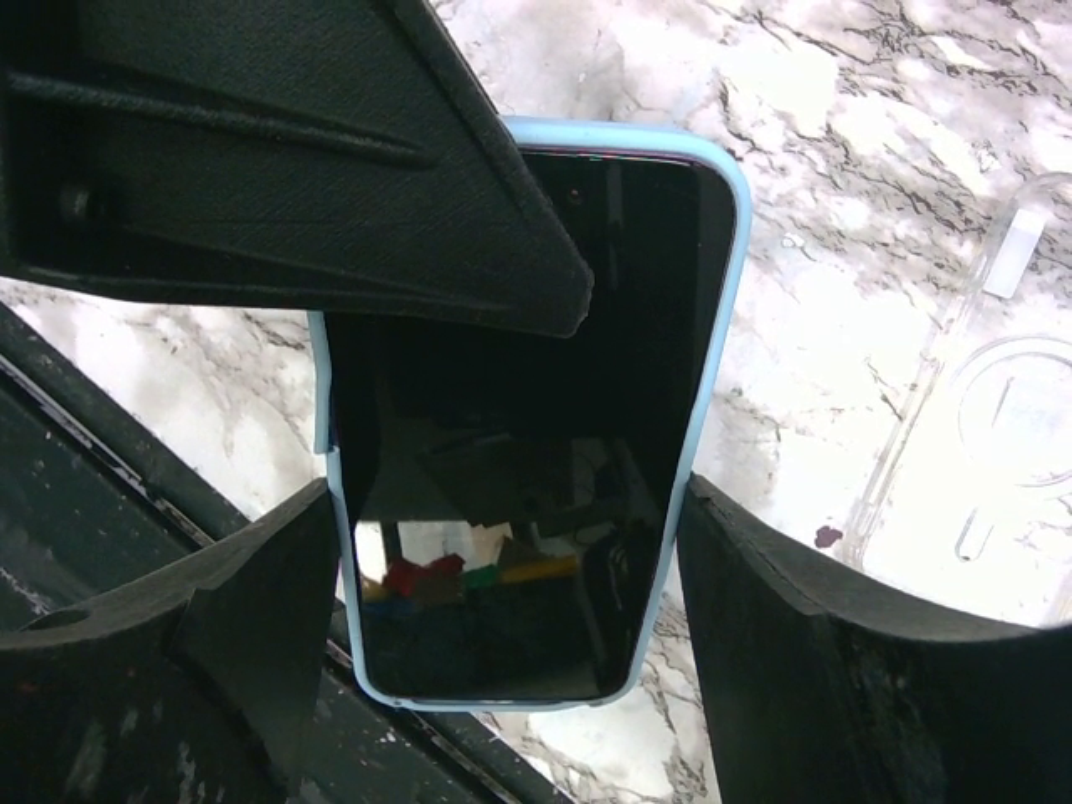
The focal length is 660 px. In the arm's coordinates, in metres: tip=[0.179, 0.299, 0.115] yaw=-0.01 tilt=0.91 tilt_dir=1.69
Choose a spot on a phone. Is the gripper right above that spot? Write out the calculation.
Phone: at (508, 468)
Where the gripper would land: (515, 492)
Gap right in the image ≈ 0.002 m
Gap up in the image ≈ 0.006 m
Image right, in the arm's axes = (cos(yaw), sin(yaw)) = (cos(-0.01), sin(-0.01)) = (1.000, -0.010)
Image up, in the arm's axes = (-sin(yaw), cos(yaw)) = (0.010, 1.000)
Move = gap right × image right + gap up × image up = 0.002 × (1.000, -0.010) + 0.006 × (0.010, 1.000) = (0.002, 0.006) m
New position = tip + move = (0.179, 0.299) + (0.002, 0.006) = (0.181, 0.305) m
Distance to move = √(0.002² + 0.006²) = 0.006 m
Lined up (within 0.02 m)? 0.006 < 0.02, so yes
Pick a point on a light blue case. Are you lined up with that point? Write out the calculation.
Light blue case: at (563, 134)
Where the gripper would land: (515, 492)
Gap right in the image ≈ 0.018 m
Gap up in the image ≈ 0.060 m
Image right, in the arm's axes = (cos(yaw), sin(yaw)) = (cos(-0.01), sin(-0.01)) = (1.000, -0.010)
Image up, in the arm's axes = (-sin(yaw), cos(yaw)) = (0.010, 1.000)
Move = gap right × image right + gap up × image up = 0.018 × (1.000, -0.010) + 0.060 × (0.010, 1.000) = (0.019, 0.060) m
New position = tip + move = (0.179, 0.299) + (0.019, 0.060) = (0.198, 0.359) m
Distance to move = √(0.019² + 0.060²) = 0.063 m
Lined up (within 0.02 m)? 0.063 ≥ 0.02, so no
